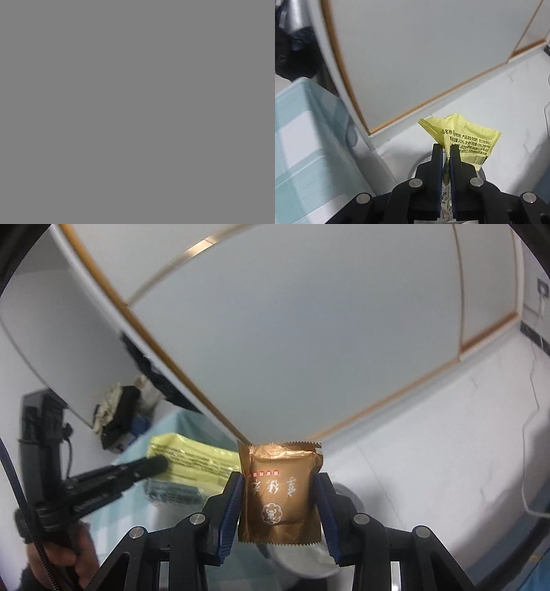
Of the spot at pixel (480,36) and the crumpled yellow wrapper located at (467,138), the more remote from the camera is the spot at pixel (480,36).
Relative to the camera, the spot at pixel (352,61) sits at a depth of 289 mm.
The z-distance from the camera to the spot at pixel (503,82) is 845 mm.
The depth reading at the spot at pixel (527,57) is 945 mm.
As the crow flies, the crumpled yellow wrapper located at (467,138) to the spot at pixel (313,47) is 412 mm.
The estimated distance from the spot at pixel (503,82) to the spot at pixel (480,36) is 513 mm.
